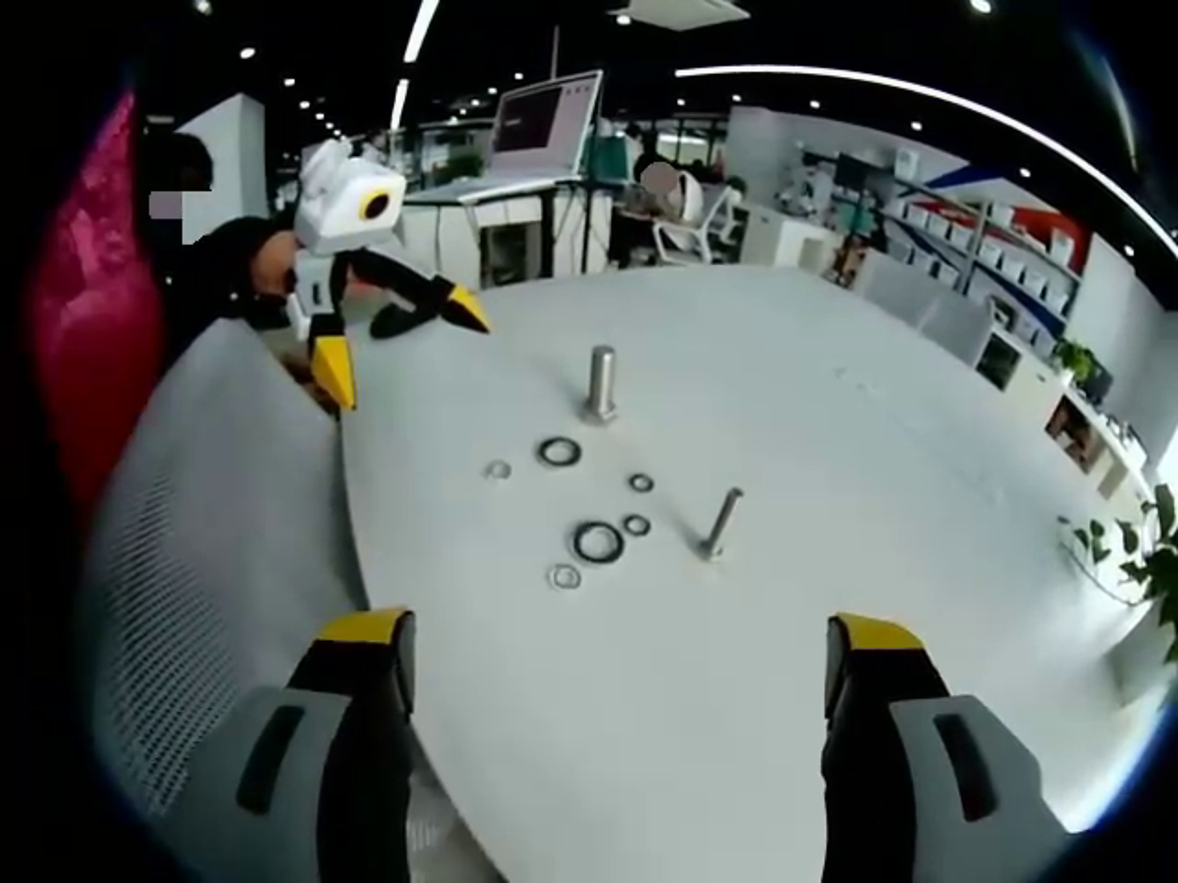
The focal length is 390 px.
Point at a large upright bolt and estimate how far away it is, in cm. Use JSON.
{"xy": [602, 385], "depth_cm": 31.5}
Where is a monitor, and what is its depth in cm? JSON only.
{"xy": [554, 120], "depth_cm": 56.8}
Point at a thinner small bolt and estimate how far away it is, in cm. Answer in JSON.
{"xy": [718, 525], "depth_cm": 22.3}
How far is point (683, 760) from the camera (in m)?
0.145
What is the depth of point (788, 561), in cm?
23.9
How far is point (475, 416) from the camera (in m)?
0.333
